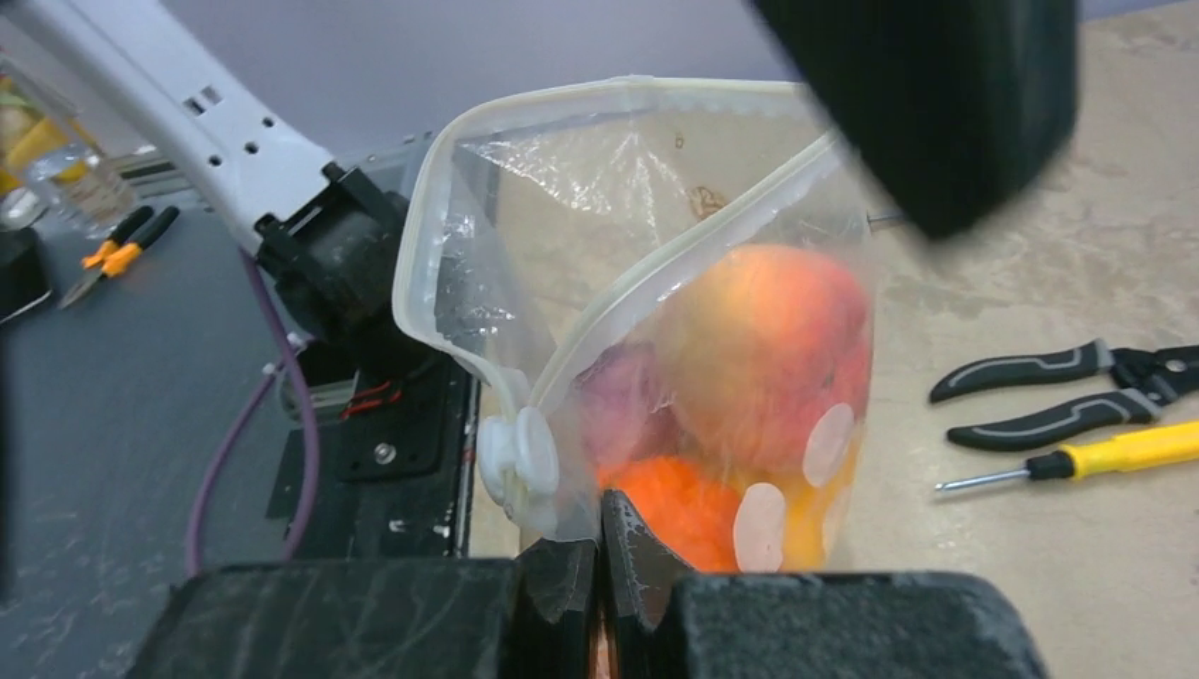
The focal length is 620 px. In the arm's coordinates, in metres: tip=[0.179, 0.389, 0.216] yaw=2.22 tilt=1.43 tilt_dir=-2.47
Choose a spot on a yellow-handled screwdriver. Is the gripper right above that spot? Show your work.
Yellow-handled screwdriver: pixel (1160, 446)
Spot straight below the gripper: (677, 676)
Gap right in the picture ≈ 0.254 m
Gap up in the picture ≈ 0.086 m
Picture right, in the arm's axes = (cos(yaw), sin(yaw)) = (cos(2.22), sin(2.22)) = (-0.605, 0.797)
Picture up, in the arm's axes = (-sin(yaw), cos(yaw)) = (-0.797, -0.605)
Move = gap right · picture right + gap up · picture up = 0.254 · (-0.605, 0.797) + 0.086 · (-0.797, -0.605) = (-0.222, 0.150) m
Goal = tip + move = (0.179, 0.389) + (-0.222, 0.150) = (-0.043, 0.539) m
Distance to move = √((-0.222)² + 0.150²) = 0.268 m
Lined up (within 0.02 m)? 0.268 ≥ 0.02, so no
